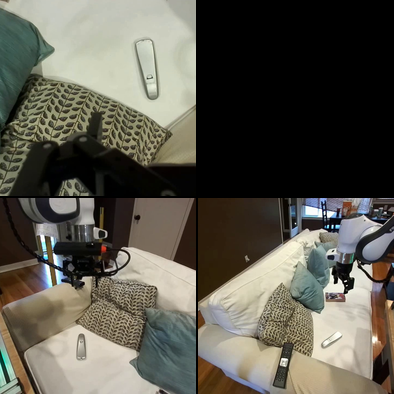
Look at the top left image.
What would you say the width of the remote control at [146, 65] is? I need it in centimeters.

Approximately 4.5cm.

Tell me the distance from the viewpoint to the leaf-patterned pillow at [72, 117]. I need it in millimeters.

That's 493mm.

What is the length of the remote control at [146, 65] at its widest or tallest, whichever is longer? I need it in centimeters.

About 16.7cm.

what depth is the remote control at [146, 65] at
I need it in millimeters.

About 541mm from the camera.

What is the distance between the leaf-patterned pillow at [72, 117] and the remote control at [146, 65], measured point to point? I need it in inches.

Roughly 9.5in.

